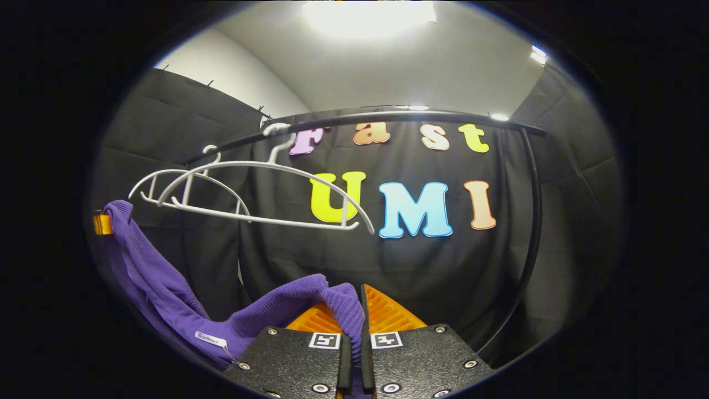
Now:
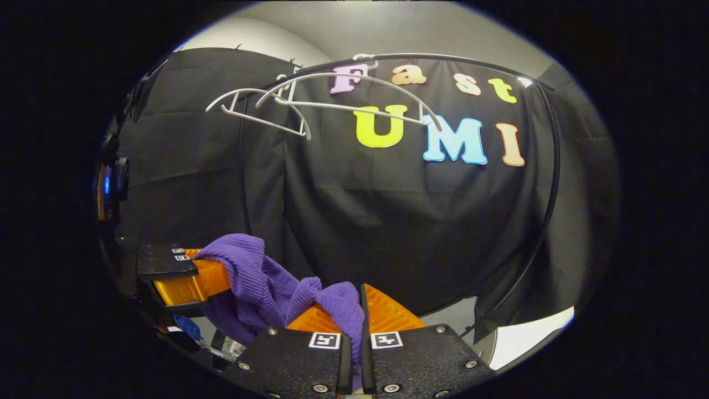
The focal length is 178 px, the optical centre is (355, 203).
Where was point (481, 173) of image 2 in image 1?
[445, 245]
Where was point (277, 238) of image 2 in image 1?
[234, 299]
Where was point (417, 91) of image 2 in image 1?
[378, 152]
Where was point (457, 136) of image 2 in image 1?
[419, 207]
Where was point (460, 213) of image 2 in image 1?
[422, 289]
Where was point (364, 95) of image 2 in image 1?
[322, 159]
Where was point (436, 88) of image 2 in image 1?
[400, 146]
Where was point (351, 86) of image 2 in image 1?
[311, 147]
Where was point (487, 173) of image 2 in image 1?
[452, 244]
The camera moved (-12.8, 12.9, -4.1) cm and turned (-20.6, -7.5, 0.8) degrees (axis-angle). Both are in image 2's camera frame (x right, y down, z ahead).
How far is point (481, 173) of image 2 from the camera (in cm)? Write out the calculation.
Match in image 1: (445, 245)
Lens distortion: too large to triangulate
Estimated depth: about 75.0 cm
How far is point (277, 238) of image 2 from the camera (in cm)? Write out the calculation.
Match in image 1: (234, 299)
Lens distortion: too large to triangulate
Estimated depth: about 111.1 cm
